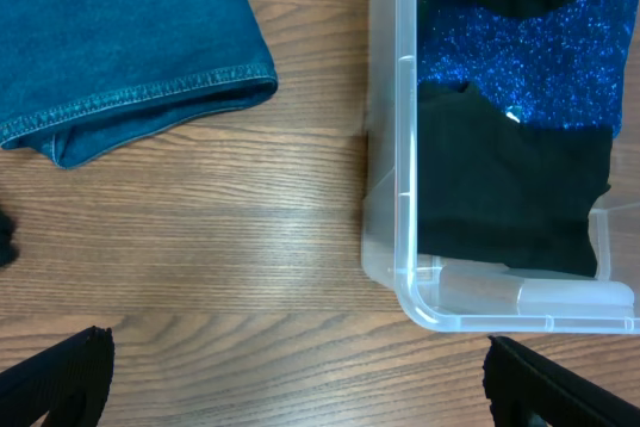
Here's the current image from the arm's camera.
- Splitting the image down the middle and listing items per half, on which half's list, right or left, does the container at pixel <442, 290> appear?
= right
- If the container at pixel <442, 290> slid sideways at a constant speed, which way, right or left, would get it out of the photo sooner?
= right
